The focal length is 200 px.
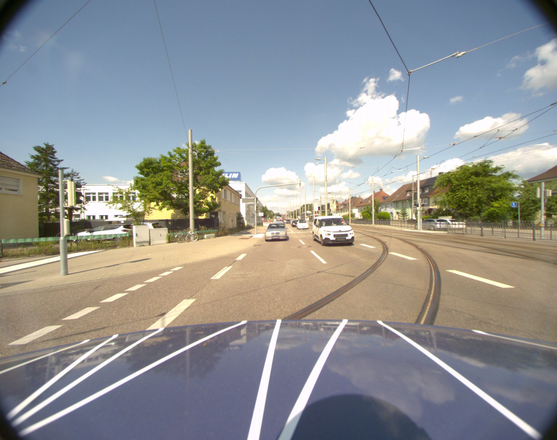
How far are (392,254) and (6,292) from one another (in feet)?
41.6

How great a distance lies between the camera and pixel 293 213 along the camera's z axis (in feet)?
259

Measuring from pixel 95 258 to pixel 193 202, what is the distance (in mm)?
7170

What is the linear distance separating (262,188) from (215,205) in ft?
17.5

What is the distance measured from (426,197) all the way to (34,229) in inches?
2380

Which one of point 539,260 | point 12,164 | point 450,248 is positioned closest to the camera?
point 539,260

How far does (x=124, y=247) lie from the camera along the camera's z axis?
1263 centimetres

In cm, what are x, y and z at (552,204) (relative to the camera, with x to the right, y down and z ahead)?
(2858, -184, 2048)

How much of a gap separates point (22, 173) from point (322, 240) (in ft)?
84.0

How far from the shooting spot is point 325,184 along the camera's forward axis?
23217 mm

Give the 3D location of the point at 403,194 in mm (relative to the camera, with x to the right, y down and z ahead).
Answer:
(33319, -7308, 52789)

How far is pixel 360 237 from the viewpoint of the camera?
50.8 feet

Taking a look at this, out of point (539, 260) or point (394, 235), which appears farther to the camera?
point (394, 235)

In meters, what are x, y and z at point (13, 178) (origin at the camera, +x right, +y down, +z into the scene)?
(-22.42, -3.70, 16.45)

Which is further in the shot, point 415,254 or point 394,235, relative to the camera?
point 394,235

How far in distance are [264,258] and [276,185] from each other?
1262 centimetres

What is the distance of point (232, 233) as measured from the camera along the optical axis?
21389 millimetres

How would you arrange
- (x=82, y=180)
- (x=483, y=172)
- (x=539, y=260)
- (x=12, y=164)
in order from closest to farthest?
(x=539, y=260), (x=12, y=164), (x=483, y=172), (x=82, y=180)

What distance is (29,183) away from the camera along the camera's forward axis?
57.7ft

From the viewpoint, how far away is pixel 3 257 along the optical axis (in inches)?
374

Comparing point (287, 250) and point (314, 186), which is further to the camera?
point (314, 186)

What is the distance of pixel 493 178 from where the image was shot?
93.8ft

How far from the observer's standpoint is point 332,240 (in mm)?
11630
